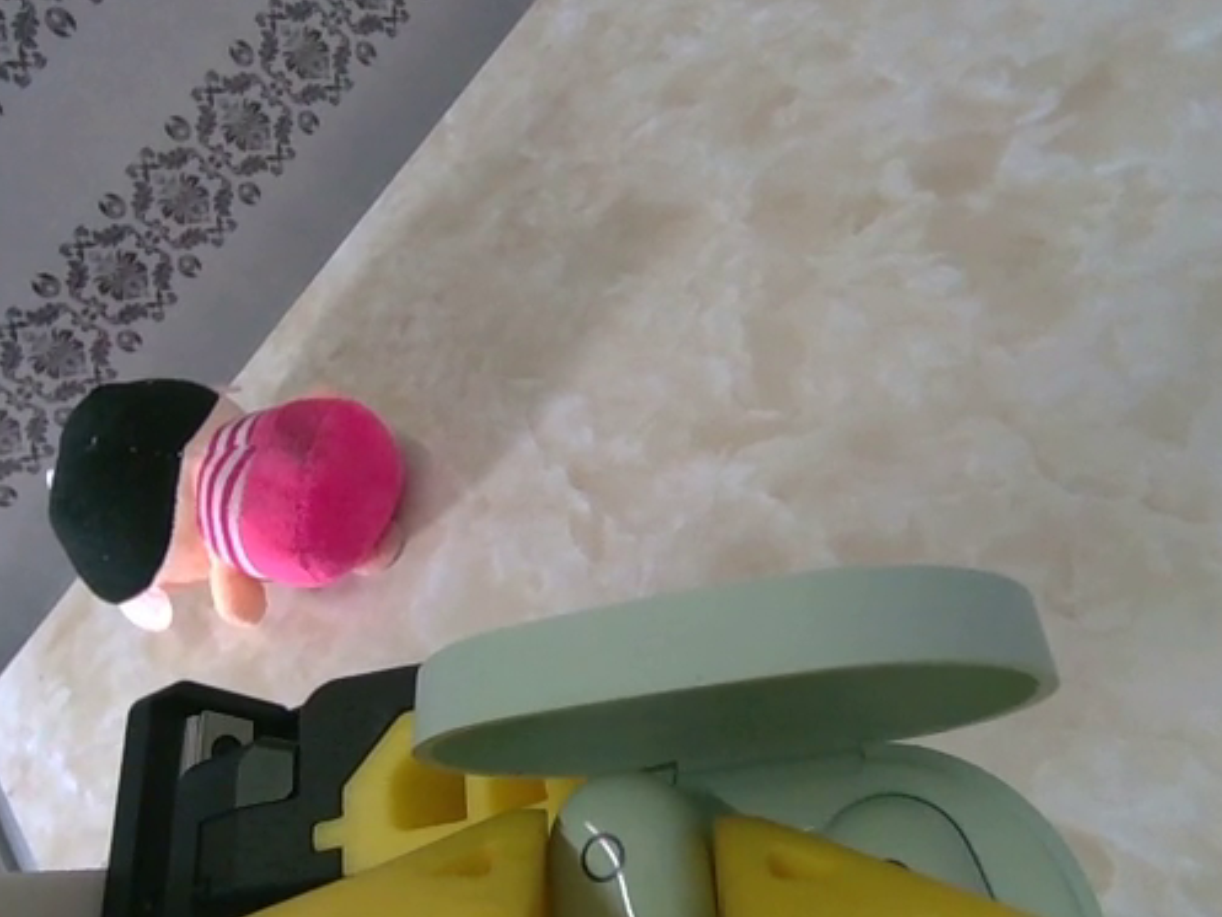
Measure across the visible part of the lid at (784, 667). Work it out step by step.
Actual size ≈ 5.4 cm
Edges: (417, 720), (1040, 631)
Apparent size = sqrt((1040 - 417)^2 + (720 - 631)^2) = 629 px
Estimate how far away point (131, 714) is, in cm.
14.1
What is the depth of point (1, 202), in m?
0.523
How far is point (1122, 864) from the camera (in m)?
0.264
